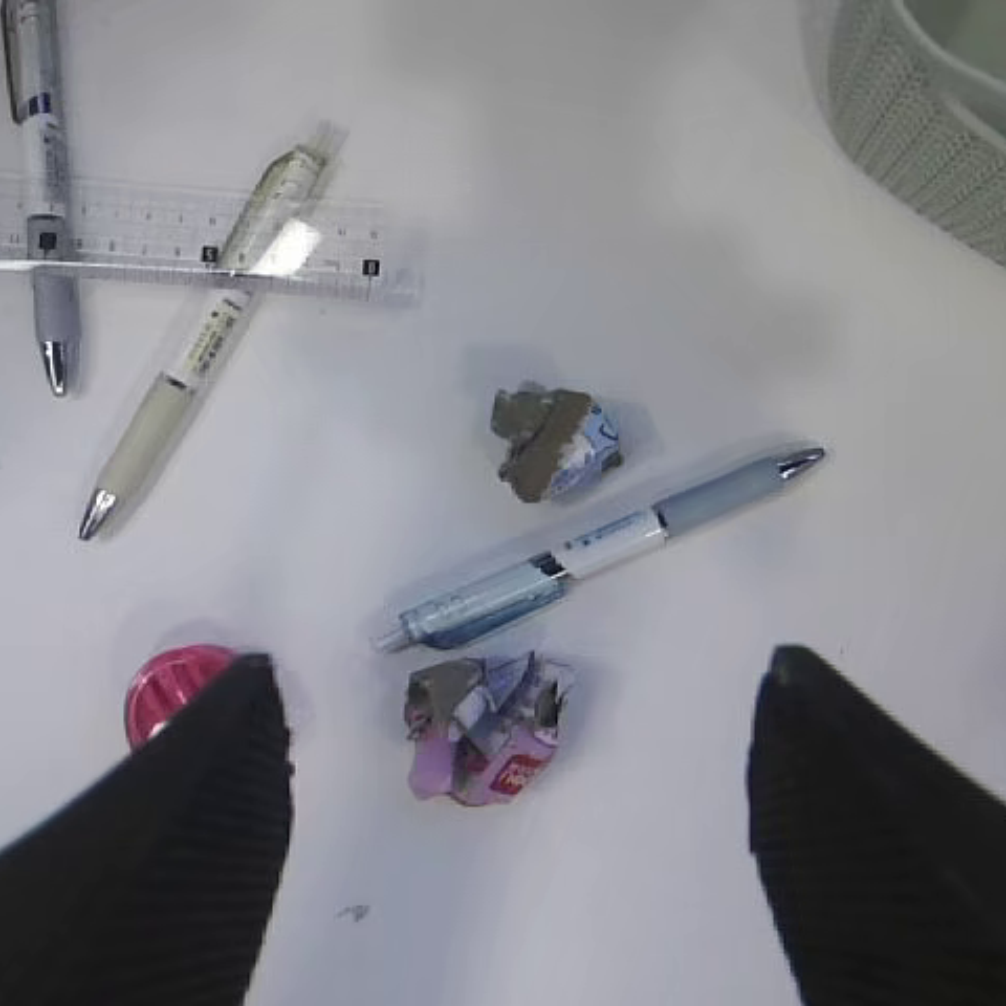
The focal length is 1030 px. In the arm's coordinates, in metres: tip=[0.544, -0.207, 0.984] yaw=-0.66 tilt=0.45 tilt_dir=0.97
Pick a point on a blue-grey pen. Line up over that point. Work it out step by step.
Blue-grey pen: at (478, 608)
Where the gripper would land: (517, 561)
Gap right in the picture ≈ -0.012 m
Gap up in the picture ≈ -0.014 m
Picture right, in the arm's axes = (cos(yaw), sin(yaw)) = (cos(-0.66), sin(-0.66)) = (0.790, -0.613)
Picture up, in the arm's axes = (-sin(yaw), cos(yaw)) = (0.613, 0.790)
Move = gap right × picture right + gap up × picture up = -0.012 × (0.790, -0.613) + (-0.014) × (0.613, 0.790) = (-0.018, -0.004) m
Target = tip + move = (0.544, -0.207) + (-0.018, -0.004) = (0.526, -0.211) m
Distance to move = √((-0.018)² + (-0.004)²) = 0.018 m
Lined up before the move (within 0.02 m)? 0.018 < 0.02, so yes
